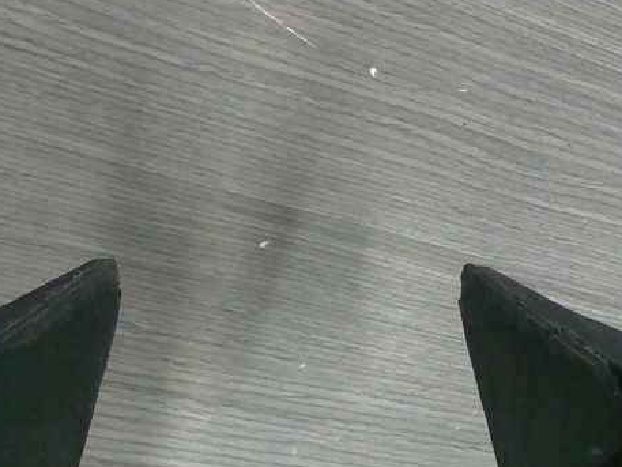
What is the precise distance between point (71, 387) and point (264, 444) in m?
0.104

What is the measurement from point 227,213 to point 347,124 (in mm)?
53

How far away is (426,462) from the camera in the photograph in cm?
22.7

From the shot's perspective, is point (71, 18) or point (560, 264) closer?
point (71, 18)

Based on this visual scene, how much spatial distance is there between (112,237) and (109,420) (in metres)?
0.060

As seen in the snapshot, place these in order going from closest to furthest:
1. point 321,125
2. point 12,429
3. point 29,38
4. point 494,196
point 12,429 < point 29,38 < point 321,125 < point 494,196

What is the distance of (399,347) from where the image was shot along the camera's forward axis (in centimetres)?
22.1

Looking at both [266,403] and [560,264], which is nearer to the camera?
[266,403]

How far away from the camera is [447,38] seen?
8.55 inches

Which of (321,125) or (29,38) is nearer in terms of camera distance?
(29,38)

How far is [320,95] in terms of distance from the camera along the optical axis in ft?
0.673

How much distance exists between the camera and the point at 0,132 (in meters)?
0.177

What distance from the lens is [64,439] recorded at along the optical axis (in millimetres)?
118

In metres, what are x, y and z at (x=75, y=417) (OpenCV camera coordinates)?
(-0.049, 0.038, 0.123)

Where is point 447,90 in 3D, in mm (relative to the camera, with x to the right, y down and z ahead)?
(51, -54, 219)

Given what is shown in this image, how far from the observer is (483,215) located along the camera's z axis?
0.227m

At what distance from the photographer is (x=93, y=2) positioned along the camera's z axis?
18.2 cm

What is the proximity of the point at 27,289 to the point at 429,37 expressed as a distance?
0.537ft

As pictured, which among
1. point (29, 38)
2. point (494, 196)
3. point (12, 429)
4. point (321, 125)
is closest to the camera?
point (12, 429)

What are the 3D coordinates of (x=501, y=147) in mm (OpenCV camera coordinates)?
(73, -33, 227)

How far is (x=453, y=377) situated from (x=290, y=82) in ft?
0.414

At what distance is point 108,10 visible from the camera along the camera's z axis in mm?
183

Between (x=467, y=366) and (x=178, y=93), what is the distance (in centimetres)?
14.7
